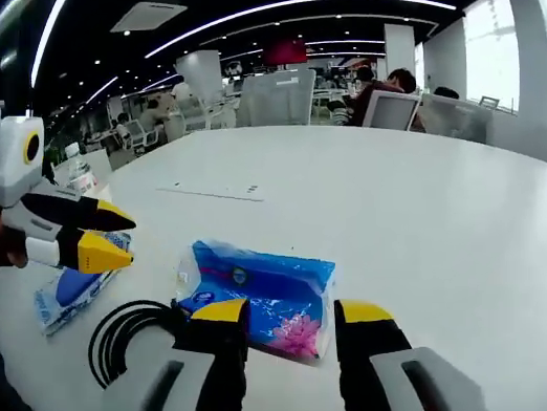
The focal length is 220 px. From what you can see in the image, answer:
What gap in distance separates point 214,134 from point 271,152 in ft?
1.714

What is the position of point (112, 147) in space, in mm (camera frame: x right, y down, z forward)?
(-3663, -1281, 3914)

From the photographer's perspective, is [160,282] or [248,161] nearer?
[160,282]

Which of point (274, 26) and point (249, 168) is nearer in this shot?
point (249, 168)

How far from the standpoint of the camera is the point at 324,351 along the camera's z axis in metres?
0.150

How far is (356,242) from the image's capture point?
26.1cm

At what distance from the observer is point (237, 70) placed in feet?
10.558

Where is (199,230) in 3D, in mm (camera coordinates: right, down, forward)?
(-113, 38, 324)

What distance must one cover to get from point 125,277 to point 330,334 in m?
0.266

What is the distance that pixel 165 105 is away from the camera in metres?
3.779

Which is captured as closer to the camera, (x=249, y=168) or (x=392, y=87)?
(x=249, y=168)

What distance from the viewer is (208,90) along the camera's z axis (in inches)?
185.35

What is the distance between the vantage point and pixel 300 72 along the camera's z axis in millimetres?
904

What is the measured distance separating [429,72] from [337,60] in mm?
2411

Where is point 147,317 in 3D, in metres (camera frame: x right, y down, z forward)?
(-0.134, 0.116, 0.184)

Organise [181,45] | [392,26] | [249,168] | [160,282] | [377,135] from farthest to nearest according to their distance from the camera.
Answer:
[181,45]
[392,26]
[377,135]
[249,168]
[160,282]

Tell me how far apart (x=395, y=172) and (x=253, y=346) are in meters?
0.424

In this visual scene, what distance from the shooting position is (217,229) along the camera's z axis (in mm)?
322

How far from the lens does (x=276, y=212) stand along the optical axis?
1.124 ft

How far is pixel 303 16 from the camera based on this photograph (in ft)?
11.670

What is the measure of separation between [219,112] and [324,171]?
309.0 cm

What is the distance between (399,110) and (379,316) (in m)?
1.528

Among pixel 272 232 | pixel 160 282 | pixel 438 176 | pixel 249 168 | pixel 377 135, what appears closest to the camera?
pixel 160 282
